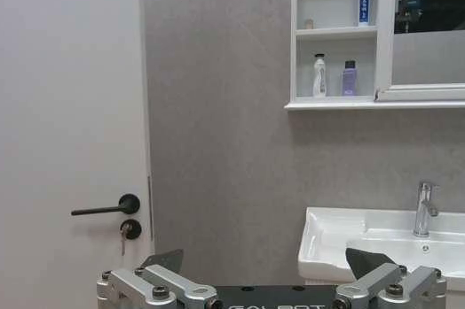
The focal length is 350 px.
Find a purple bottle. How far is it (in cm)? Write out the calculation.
Position in the image: (349, 73)
Edge pixels: (349, 60), (349, 95)
Span in the image = 95 - 60 = 35 px
Actual span ≈ 10.9 cm
Depth = focal length * actual span / span in the image = 350 * 10.9 / 35 = 109.0 cm
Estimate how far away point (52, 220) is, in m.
0.841
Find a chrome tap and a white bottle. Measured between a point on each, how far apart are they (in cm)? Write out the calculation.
Chrome tap: pixel (426, 208), depth ≈ 112.4 cm
White bottle: pixel (319, 86), depth ≈ 115.4 cm
Difference across the image ≈ 52.9 cm
Depth difference = 115.4 - 112.4 = 3.0 cm
Distance = sqrt(difference across the image^2 + depth difference^2) = sqrt(52.9^2 + 3.0^2) = 53.0 cm
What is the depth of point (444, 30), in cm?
104.7
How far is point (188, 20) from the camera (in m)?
1.279
